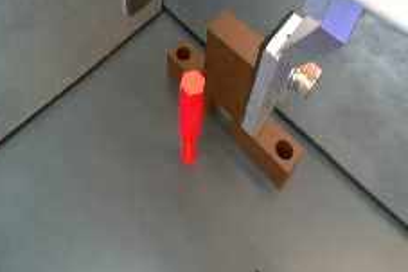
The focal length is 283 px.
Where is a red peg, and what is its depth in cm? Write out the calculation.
Position in the image: (191, 119)
Edge pixels: (179, 116), (202, 118)
Size in pixels = √((202 - 179)² + (118 - 116)²) = 23 px
Real size ≈ 2.2 cm
Depth = focal length · real size / size in pixels = 283 · 2.2 / 23 = 27.1 cm
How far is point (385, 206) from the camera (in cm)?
29.3
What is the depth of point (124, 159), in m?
0.328
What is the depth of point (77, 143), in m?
0.338
